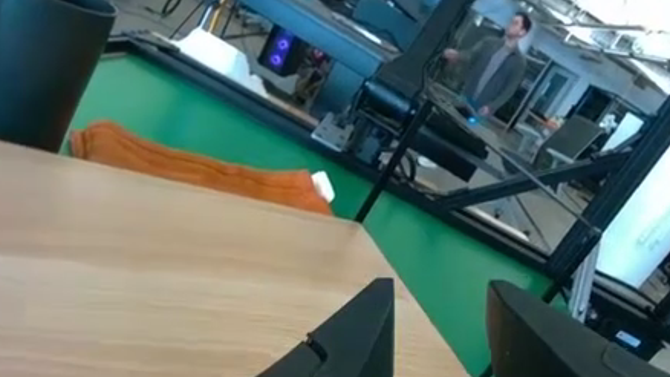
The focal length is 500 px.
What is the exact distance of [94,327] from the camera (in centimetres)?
23.5

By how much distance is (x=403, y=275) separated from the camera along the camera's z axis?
62.3 cm

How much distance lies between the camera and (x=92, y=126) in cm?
47.7

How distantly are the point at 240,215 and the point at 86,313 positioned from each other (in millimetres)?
148

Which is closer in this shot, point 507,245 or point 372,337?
point 372,337

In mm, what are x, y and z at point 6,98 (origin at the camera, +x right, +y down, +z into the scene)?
(-225, -61, 376)

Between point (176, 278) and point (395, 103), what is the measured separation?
0.51 m

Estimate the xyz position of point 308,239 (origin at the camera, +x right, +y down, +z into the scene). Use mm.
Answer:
(-19, 40, 391)

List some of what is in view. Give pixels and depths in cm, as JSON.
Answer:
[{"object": "black cup", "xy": [35, 46], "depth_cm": 36.3}, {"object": "shelf", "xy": [133, 285], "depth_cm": 26.9}]

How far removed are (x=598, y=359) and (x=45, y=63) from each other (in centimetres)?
40.0

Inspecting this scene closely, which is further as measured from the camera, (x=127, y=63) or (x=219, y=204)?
(x=127, y=63)

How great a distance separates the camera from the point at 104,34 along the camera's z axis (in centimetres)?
38.8

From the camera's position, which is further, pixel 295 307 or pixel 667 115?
pixel 667 115

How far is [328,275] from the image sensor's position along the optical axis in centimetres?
36.3

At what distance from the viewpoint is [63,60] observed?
0.38m

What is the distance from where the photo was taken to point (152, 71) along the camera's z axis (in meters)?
0.80

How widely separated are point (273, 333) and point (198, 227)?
9.7 centimetres

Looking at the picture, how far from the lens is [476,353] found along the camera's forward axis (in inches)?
20.91
